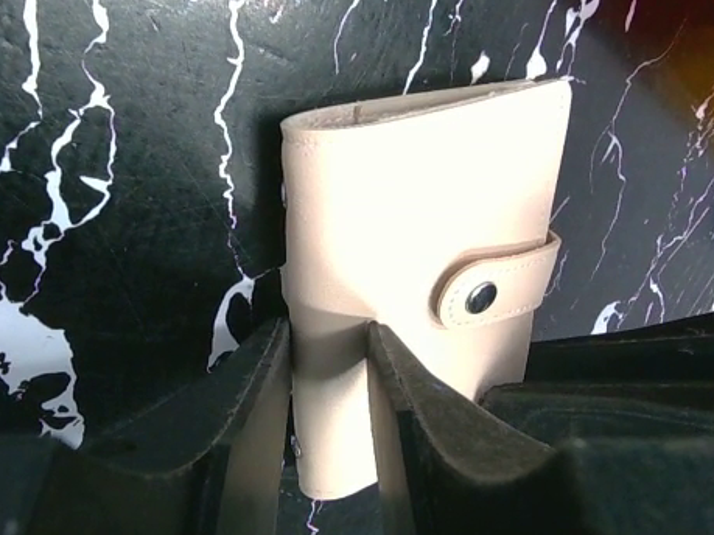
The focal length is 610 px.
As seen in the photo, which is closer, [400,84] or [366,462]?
[400,84]

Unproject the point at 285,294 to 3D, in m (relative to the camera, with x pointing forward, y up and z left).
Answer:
(0.144, -0.006, 0.017)

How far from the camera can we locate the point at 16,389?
0.384 feet

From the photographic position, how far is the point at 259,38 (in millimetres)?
116

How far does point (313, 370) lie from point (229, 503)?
78 mm

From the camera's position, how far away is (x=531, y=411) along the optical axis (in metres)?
0.17

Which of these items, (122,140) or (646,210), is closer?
(122,140)

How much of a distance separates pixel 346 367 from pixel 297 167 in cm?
5.2

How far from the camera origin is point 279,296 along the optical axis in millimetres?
146

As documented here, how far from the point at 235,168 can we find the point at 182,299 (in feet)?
0.10

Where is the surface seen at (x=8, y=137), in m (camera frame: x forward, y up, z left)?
(0.098, 0.022, 0.058)

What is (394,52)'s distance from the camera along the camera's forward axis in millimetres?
135

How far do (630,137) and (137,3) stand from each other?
16.4 cm

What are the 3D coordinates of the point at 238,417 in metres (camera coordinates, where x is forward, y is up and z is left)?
(0.086, -0.021, 0.017)

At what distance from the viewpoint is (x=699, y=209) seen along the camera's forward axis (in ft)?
0.84

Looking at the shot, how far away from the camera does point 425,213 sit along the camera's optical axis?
0.448 feet

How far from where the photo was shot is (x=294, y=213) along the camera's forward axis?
0.13 meters

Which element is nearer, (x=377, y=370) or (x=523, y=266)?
(x=377, y=370)

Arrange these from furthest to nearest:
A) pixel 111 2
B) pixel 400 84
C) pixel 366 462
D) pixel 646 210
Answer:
pixel 646 210, pixel 366 462, pixel 400 84, pixel 111 2

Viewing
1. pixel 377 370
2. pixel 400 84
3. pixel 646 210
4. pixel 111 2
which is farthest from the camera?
pixel 646 210

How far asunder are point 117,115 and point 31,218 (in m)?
0.02

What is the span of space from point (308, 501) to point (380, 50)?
133 millimetres

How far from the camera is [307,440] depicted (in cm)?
15.8
